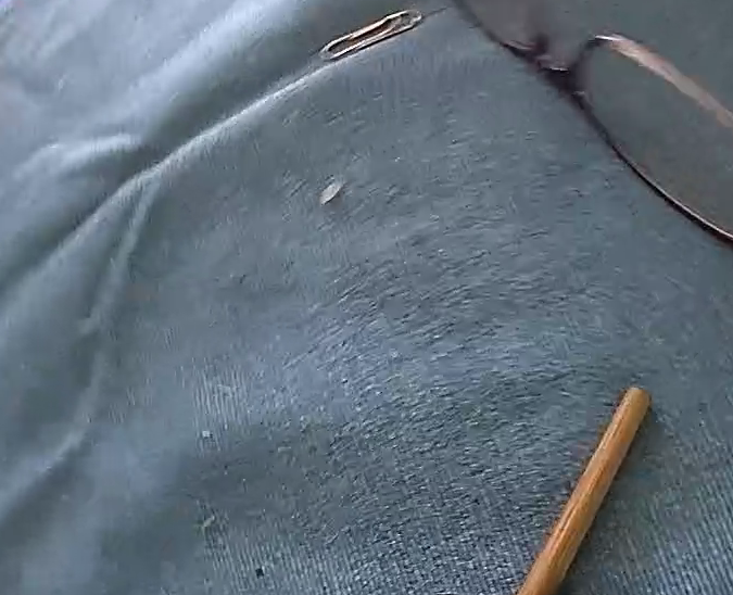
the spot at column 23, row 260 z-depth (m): 0.207
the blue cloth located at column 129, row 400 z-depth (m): 0.168
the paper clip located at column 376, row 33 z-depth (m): 0.183
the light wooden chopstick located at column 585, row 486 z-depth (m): 0.117
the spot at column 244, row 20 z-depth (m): 0.207
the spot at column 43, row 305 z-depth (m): 0.194
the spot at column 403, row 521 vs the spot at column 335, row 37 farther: spot at column 335, row 37
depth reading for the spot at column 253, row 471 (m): 0.148
